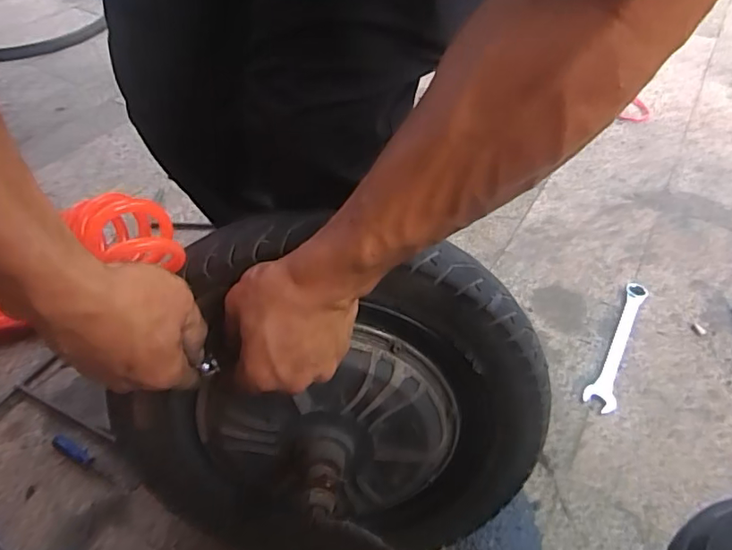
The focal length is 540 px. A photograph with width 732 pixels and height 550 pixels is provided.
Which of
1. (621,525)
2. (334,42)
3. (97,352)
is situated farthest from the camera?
(621,525)

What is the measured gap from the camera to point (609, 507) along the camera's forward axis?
1.952 feet

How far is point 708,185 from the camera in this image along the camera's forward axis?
1006mm

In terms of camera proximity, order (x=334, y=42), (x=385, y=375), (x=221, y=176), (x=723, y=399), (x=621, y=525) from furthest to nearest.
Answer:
(x=723, y=399)
(x=621, y=525)
(x=221, y=176)
(x=385, y=375)
(x=334, y=42)

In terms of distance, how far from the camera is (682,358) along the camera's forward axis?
0.743 metres

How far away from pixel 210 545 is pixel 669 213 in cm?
90.2

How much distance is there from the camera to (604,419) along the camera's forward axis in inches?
26.20

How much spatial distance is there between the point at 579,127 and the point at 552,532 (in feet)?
1.627

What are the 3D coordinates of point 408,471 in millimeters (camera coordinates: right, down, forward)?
(36, 165, 450)

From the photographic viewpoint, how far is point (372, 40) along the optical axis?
1.094 ft

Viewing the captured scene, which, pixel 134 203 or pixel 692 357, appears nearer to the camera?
pixel 134 203

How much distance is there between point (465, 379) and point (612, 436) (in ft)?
1.124

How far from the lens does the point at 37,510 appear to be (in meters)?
0.564

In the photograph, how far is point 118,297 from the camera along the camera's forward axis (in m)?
0.280

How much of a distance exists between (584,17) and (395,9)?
15.2cm

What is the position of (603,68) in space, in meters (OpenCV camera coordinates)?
(0.092, -0.080, 0.208)

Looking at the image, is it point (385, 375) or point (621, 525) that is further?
point (621, 525)

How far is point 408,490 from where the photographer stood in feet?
1.544

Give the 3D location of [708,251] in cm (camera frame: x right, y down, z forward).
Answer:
(56.4, -3.9, 88.2)

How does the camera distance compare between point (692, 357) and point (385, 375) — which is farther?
point (692, 357)

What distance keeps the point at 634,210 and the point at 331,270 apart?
0.826m

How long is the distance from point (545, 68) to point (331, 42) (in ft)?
0.532

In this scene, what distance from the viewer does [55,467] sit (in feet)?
1.964
